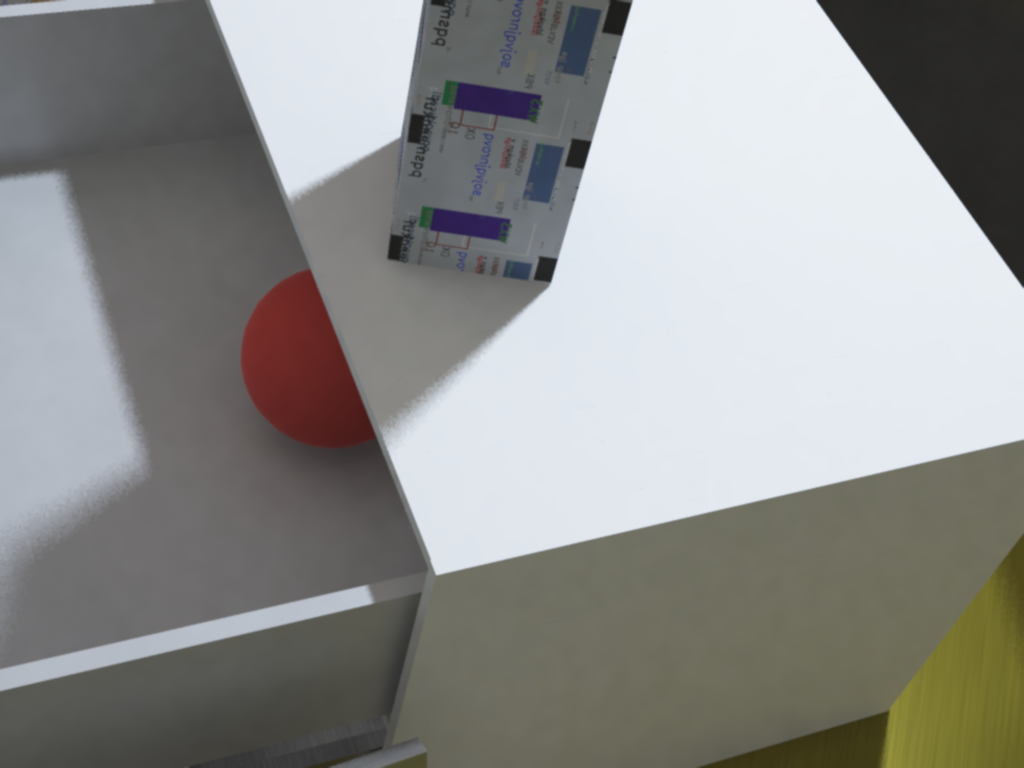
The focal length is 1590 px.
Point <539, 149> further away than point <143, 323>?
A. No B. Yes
A.
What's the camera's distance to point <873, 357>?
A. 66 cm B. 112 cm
A.
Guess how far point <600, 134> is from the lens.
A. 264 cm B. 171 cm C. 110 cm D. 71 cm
D.
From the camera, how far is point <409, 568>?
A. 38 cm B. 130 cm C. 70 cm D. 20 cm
C.
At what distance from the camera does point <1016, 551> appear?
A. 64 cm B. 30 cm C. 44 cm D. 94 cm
D.
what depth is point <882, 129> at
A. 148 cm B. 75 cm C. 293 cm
B.
